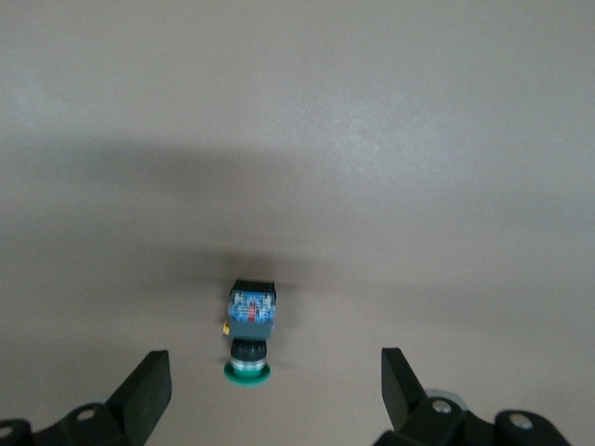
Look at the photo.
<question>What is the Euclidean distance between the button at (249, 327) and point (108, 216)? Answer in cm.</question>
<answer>I'd say 14.5 cm.</answer>
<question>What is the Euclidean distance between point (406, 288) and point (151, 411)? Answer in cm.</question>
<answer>I'd say 23.0 cm.</answer>
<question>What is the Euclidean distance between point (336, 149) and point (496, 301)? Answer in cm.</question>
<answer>I'd say 19.3 cm.</answer>
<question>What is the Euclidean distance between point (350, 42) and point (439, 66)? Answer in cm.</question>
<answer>I'd say 6.9 cm.</answer>
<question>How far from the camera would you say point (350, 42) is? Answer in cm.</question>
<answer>It's 26.5 cm away.</answer>
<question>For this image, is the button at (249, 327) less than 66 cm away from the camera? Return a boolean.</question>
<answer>true</answer>
